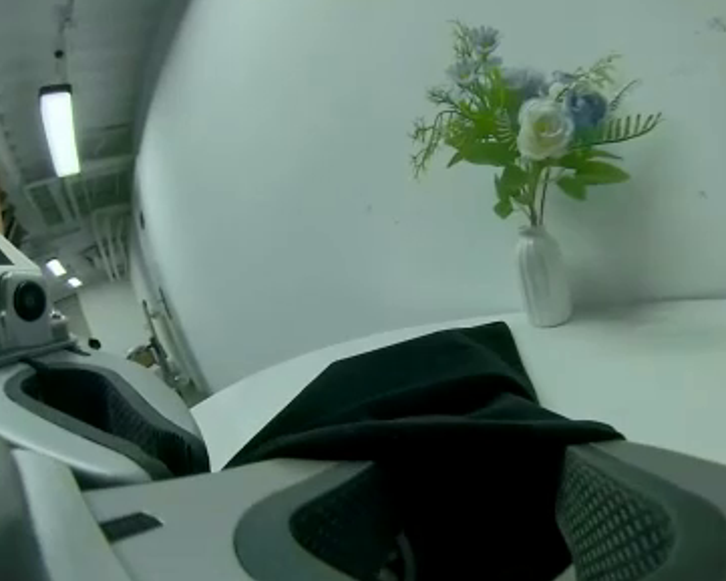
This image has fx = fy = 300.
Input: what is distance of the spot at pixel (246, 189) to the camera
Output: ~91.6 centimeters
Input: Find the distance between the spot at pixel (246, 189) and the spot at pixel (246, 47).
Output: ~40.4 centimeters
Input: I want to know how far the spot at pixel (702, 67) is from the camera.
Output: ~13.8 centimeters
Input: Tell me: the spot at pixel (634, 49) or the spot at pixel (246, 47), which is nearer the camera?
Output: the spot at pixel (634, 49)
Input: What distance separates the spot at pixel (706, 79) from the camera?
Output: ~13.9 centimeters
Input: What distance separates the spot at pixel (662, 57) from the camera?
Output: ~16.8 centimeters
